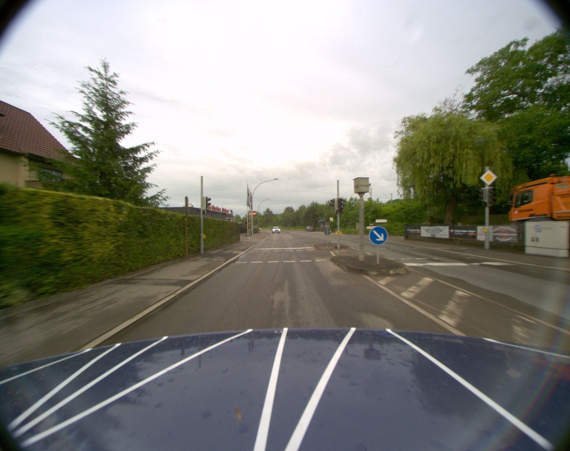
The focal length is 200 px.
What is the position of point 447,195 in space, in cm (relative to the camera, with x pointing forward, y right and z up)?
(1913, 1540, 308)

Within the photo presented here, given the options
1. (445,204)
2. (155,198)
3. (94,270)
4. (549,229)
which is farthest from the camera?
(445,204)

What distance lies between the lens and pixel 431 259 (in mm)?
9349

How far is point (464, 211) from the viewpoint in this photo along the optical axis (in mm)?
20979

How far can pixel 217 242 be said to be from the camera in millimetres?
13766

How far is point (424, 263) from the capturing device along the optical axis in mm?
8575

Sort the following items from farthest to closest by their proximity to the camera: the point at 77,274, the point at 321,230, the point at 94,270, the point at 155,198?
the point at 321,230 > the point at 155,198 > the point at 94,270 > the point at 77,274

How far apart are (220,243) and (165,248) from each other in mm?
6664

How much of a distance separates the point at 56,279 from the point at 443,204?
26063mm

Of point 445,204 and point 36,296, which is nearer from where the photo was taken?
point 36,296

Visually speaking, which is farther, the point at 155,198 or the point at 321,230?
the point at 321,230

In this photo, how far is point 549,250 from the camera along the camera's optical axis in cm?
781

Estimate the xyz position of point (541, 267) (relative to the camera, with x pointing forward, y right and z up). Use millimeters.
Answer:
(6968, 8887, -1378)

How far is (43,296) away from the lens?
391cm

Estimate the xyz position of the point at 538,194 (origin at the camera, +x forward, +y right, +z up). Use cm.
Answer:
(951, 1199, 159)

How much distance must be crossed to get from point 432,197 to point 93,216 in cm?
2387

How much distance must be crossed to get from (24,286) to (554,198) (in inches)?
687

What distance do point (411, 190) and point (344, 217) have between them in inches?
999

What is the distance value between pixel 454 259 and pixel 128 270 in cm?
1288

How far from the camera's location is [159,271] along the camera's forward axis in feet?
23.8

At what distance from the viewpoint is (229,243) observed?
16.8 m

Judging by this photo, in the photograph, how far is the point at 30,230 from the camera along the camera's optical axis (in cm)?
376

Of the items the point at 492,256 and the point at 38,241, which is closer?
the point at 38,241
